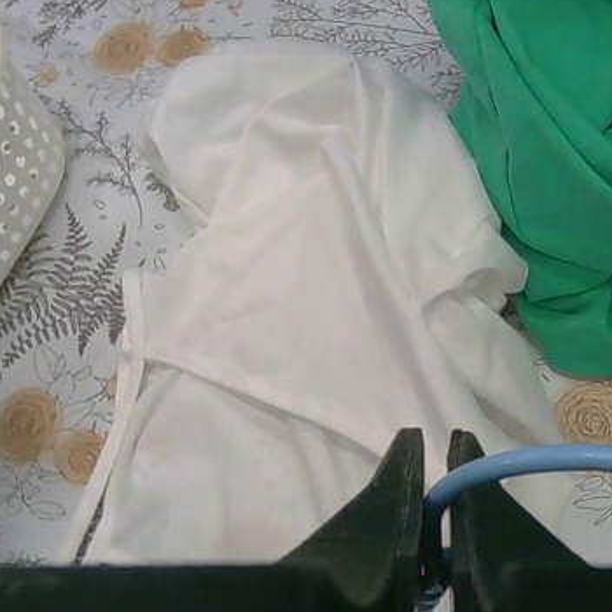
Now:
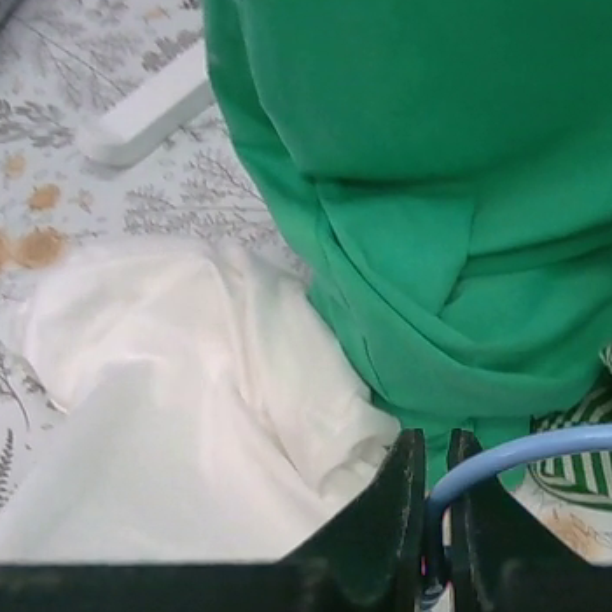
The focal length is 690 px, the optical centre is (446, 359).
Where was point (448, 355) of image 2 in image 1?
[604, 181]
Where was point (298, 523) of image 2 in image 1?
[394, 368]
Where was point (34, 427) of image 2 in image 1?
[146, 225]
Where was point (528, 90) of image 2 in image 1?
out of view
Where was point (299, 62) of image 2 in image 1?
out of view
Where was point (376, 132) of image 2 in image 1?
out of view
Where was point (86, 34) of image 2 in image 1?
out of view
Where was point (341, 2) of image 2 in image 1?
out of view
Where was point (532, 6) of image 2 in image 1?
out of view
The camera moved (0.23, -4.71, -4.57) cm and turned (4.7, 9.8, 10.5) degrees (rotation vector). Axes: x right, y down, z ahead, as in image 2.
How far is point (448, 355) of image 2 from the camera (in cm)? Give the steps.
Same point in image 1: (604, 181)
Lens distortion: small
Corrected for the turn = (604, 181) rotated by (-4.7, -9.8, -10.5) degrees = (454, 229)
Disparity in y = 229 - 355 = -126 px
Pixels from centre = 229 - 359 = -130 px
Depth = (focal length * move down - pixels from centre * move ahead) / disparity = (690 * (-4.71) - (-130) * (-4.57)) / (-126) = (-3249.9 - 594.1) / (-126) = -3844 / (-126) = 30.5 cm
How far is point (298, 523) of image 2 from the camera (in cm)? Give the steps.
Same point in image 1: (394, 368)
Lens distortion: small
Corrected for the turn = (394, 368) rotated by (-4.7, -9.8, -10.5) degrees = (281, 446)
Disparity in y = 446 - 523 = -77 px
Pixels from centre = 446 - 359 = 87 px
Depth = (focal length * move down - pixels from centre * move ahead) / disparity = (690 * (-4.71) - 87 * (-4.57)) / (-77) = (-3249.9 - (-397.59)) / (-77) = -2852.31 / (-77) = 37.0 cm
